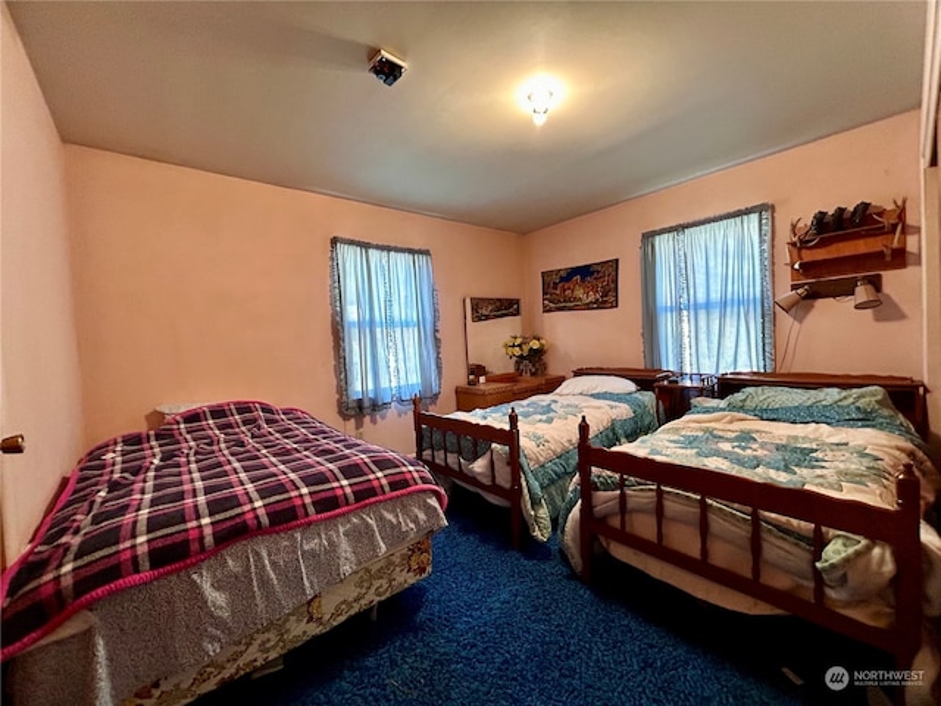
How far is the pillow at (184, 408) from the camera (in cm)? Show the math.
Endpoints: (155, 407), (209, 404)
Real span ~ 35.8 cm
Span in pixels = sqrt((209 - 155)**2 + (407 - 404)**2) = 54 px
Focal length ~ 380 px
Depth = focal length * real span / span in pixels = 380 * 35.8 / 54 = 251.9 cm
